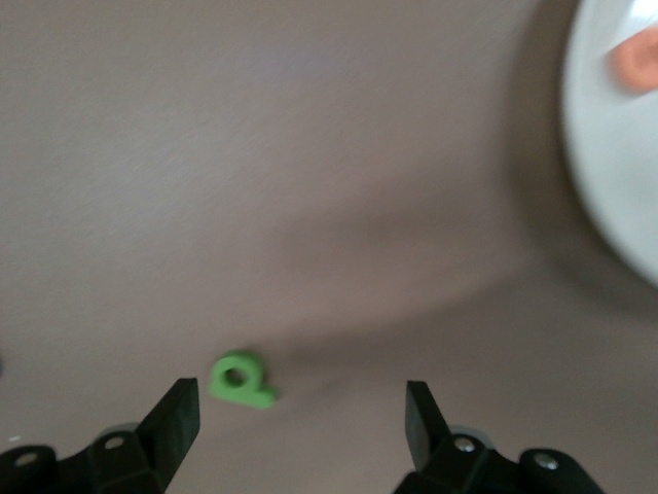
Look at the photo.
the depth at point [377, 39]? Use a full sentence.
From where the picture was taken, point [377, 39] is about 17.9 cm away.

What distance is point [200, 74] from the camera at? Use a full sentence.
The range from the camera to point [200, 74] is 18.2 cm.

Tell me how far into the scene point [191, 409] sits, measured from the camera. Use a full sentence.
In this image, the depth of point [191, 409] is roughly 14.5 cm.

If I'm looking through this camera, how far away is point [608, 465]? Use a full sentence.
From the viewpoint of this photo, point [608, 465] is 21.3 cm away.

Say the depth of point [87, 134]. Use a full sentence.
Seen from the camera, point [87, 134] lies at a depth of 18.7 cm.

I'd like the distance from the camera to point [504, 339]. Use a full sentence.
Point [504, 339] sits 20.2 cm from the camera.

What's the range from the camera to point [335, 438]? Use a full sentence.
The distance between the camera and point [335, 438] comes out to 21.2 cm.

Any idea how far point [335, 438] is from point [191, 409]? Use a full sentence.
The segment joining point [335, 438] and point [191, 409] has a length of 9.6 cm.

